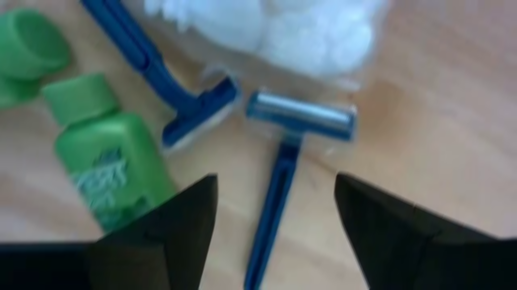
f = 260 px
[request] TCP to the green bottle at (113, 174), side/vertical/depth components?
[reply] Left: 6.6cm, up: 1.0cm and back: 0.6cm.
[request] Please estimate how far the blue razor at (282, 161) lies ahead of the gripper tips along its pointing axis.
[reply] 1.4cm.
